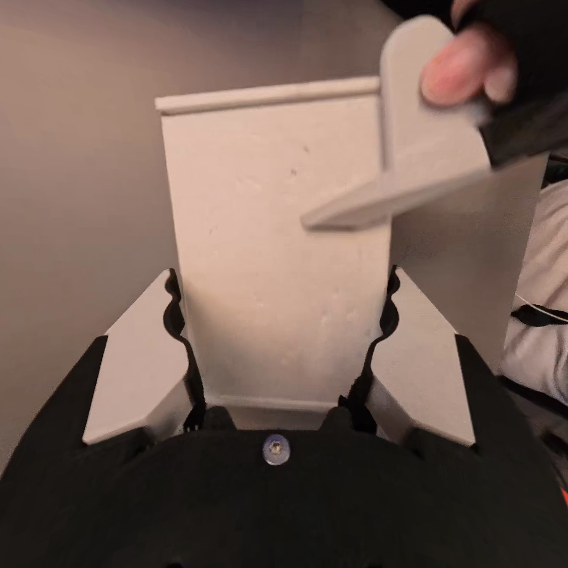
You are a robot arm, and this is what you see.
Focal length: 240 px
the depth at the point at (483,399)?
63 millimetres.

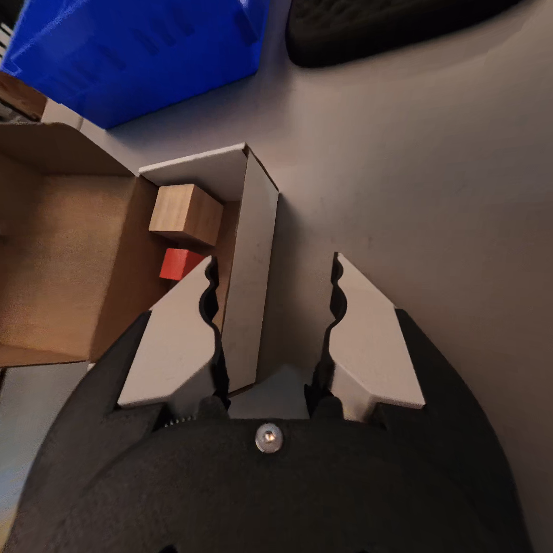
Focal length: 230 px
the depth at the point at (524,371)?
113 millimetres.

